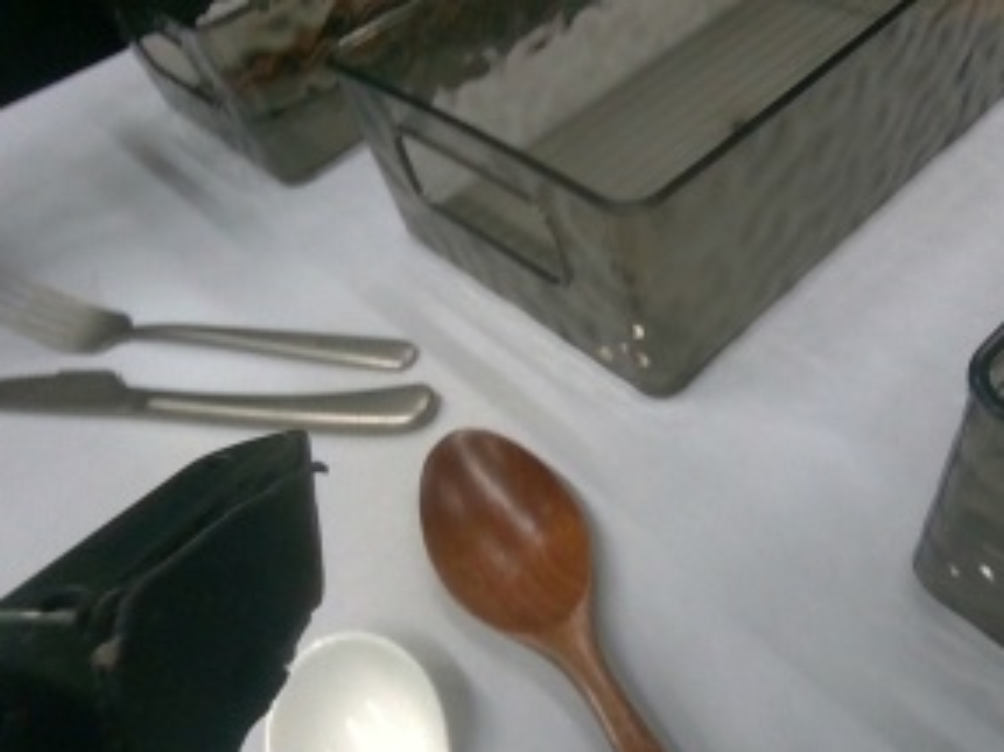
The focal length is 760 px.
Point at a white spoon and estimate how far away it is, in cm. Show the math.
Position in the image: (362, 743)
Opposite edges: (264, 734), (449, 734)
Span in the image = 449 - 264 = 185 px
Real span ≈ 4.3 cm
Depth = focal length · real span / span in the image = 760 · 4.3 / 185 = 17.7 cm
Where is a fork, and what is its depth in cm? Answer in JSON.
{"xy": [197, 327], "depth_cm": 29.6}
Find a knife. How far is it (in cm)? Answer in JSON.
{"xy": [180, 403], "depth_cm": 26.9}
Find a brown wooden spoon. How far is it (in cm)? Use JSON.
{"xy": [512, 526], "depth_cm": 20.0}
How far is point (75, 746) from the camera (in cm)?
5.6
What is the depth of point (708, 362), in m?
0.244
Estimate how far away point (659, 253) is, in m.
0.195
